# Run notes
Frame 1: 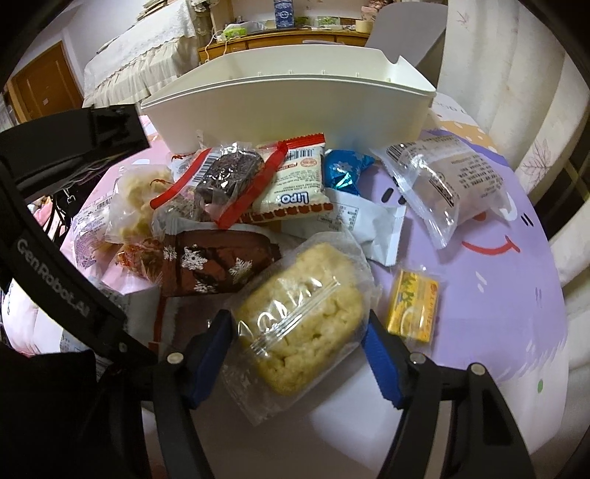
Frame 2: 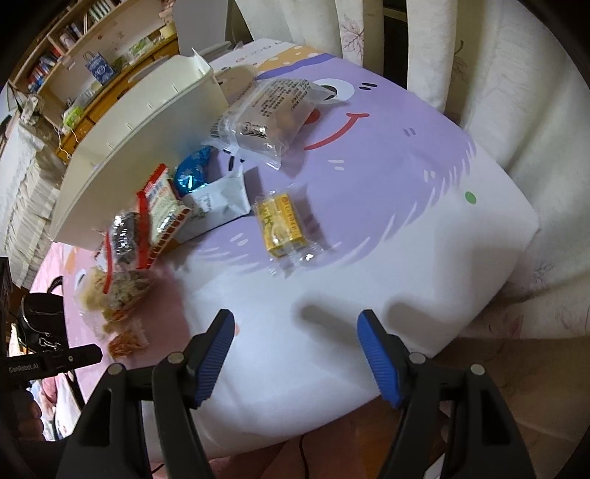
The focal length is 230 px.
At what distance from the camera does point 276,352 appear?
The camera is 14.8 cm from point 276,352.
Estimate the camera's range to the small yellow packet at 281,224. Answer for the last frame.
15.5 cm, roughly.
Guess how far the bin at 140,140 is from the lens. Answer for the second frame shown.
It's roughly 16.1 cm from the lens.
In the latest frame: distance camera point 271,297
That's 16.1 cm.
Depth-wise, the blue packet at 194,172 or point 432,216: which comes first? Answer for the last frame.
Should be point 432,216.
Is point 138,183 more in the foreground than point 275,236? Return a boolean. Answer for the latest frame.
False
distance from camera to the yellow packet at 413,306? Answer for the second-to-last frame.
I'd say 11.3 cm.
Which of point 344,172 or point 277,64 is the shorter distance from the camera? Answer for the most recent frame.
It looks like point 344,172 is nearer.
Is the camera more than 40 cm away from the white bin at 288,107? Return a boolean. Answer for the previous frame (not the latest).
False
